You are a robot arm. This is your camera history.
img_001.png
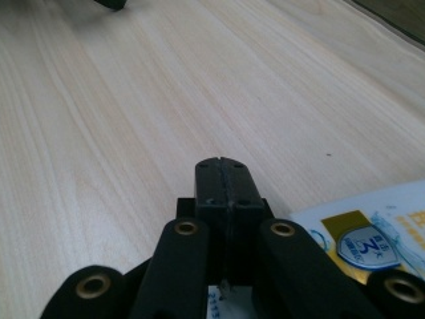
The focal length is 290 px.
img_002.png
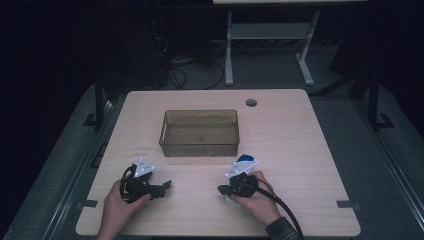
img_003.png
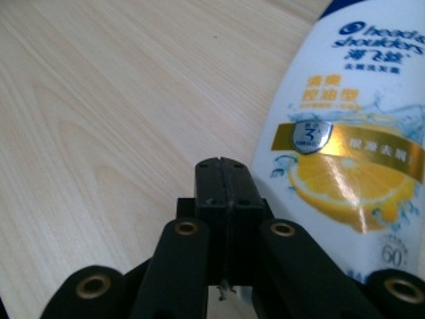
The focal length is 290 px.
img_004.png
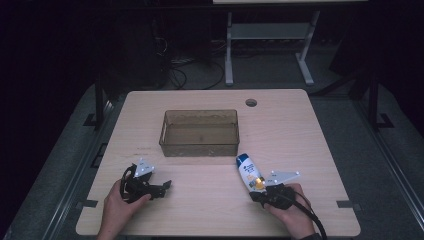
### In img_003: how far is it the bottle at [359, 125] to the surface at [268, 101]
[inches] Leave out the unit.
2.2

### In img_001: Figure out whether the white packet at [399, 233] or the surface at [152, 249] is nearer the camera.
white packet at [399, 233]

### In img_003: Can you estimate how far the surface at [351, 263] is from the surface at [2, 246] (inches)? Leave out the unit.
5.9

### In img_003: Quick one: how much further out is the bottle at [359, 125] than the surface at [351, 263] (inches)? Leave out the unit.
1.2

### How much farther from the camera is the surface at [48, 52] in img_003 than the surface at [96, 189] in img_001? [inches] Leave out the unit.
2.2

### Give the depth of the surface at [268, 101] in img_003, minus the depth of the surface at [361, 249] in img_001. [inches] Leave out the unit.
2.7

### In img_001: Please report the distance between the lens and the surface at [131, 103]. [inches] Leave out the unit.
6.3

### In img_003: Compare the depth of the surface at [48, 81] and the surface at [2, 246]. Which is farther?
surface at [48, 81]

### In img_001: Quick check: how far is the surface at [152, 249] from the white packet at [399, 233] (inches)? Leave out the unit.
3.5

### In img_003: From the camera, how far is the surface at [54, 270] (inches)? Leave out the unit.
5.0

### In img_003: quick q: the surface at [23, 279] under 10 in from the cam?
yes

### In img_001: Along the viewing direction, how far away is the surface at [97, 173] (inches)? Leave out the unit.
5.6

